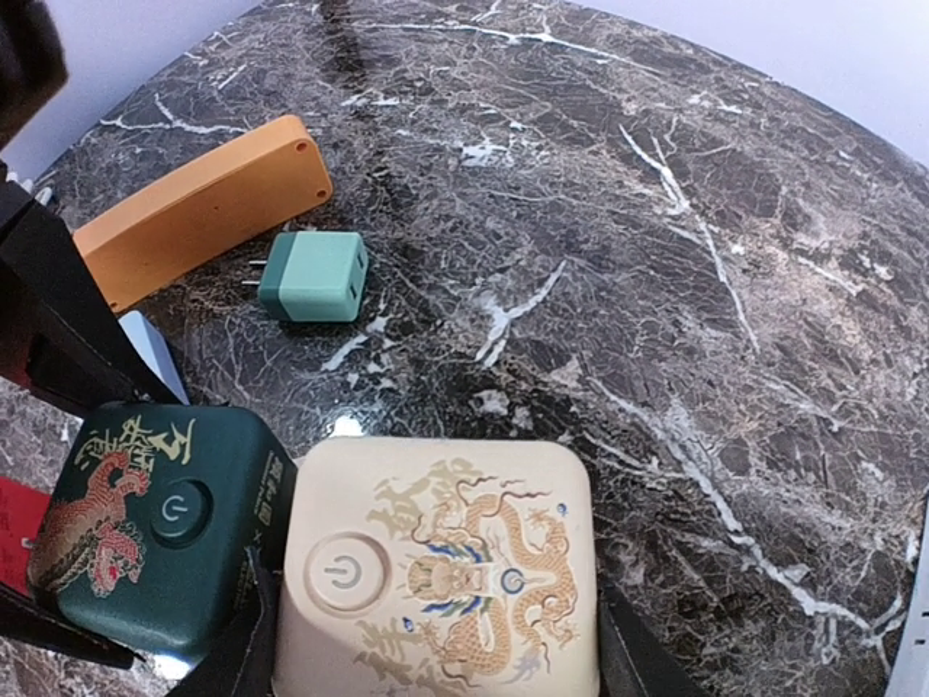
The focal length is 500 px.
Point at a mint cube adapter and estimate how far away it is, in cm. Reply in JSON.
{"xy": [314, 275], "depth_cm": 22.1}
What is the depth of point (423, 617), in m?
0.073
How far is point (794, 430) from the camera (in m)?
0.190
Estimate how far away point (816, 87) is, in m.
0.317
